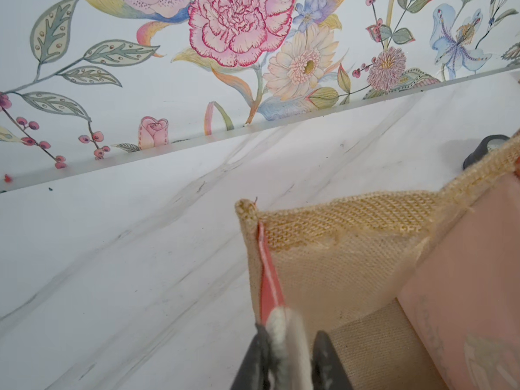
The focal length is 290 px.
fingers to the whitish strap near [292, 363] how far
About 0.4 in from the whitish strap near [292, 363].
